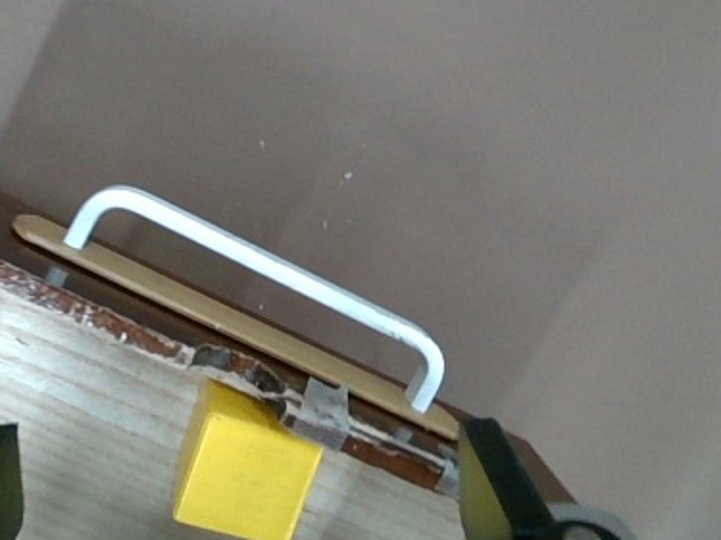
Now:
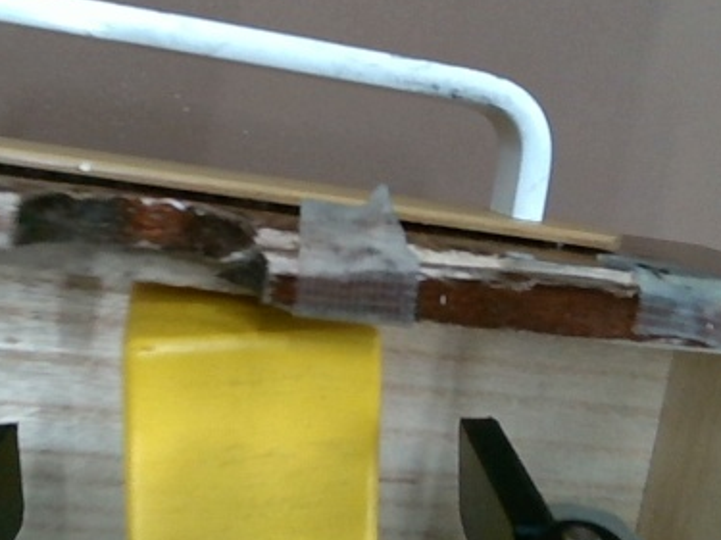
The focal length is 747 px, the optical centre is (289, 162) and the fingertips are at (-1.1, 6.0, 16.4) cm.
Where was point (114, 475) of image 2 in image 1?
[164, 459]
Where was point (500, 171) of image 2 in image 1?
[415, 377]
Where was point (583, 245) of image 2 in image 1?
[438, 433]
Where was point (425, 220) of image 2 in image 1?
[365, 398]
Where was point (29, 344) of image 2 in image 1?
[146, 378]
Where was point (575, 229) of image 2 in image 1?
[437, 423]
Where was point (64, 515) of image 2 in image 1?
[131, 470]
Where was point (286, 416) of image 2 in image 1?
[269, 468]
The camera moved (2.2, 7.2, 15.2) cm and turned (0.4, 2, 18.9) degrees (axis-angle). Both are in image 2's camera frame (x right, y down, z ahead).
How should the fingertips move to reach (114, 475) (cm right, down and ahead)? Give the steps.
Same point in image 1: (164, 459)
Lens distortion: small
Without the rotation = (164, 459) rotated by (-0.4, -2, -18.9) degrees = (242, 495)
Shift in x = 242 - 114 = 128 px
Pixels from centre = 242 - 289 = -47 px
Depth = (focal length * move right - pixels from centre * move ahead) / shift = (747 * 2.2 - (-47) * 15.2) / 128 = (1643.4 - (-714.4)) / 128 = 2357.8 / 128 = 18.4 cm
Right of the camera = (x - centre x) * depth / focal length = (114 - 289) * 18.4 / 747 = -4.3 cm
Down from the camera = (y - centre y) * depth / focal length = (475 - 162) * 18.4 / 747 = 7.7 cm
From the fingertips = (right, down, depth) - fingertips = (-4.3, 7.7, 18.4) - (-1.1, 6.0, 16.4) = (-3.2, 1.7, 2.0) cm
If I closed now, would that point be between the fingertips? no
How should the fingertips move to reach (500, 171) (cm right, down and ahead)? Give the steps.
Same point in image 1: (415, 377)
Lens distortion: small
Without the rotation = (415, 377) rotated by (-0.4, -2, -18.9) degrees = (452, 333)
Shift in y = 333 - 171 = 162 px
Pixels from centre = 333 - 162 = 171 px
Depth = (focal length * move down - pixels from centre * move ahead) / shift = (747 * 7.2 - 171 * 15.2) / 162 = (5378.4 - 2599.2) / 162 = 2779.2 / 162 = 17.2 cm
Right of the camera = (x - centre x) * depth / focal length = (500 - 289) * 17.2 / 747 = 4.9 cm
Down from the camera = (y - centre y) * depth / focal length = (171 - 162) * 17.2 / 747 = 0.2 cm
From the fingertips = (right, down, depth) - fingertips = (4.9, 0.2, 17.2) - (-1.1, 6.0, 16.4) = (6.0, -5.8, 0.8) cm
If I closed now, would that point be between the fingertips? no
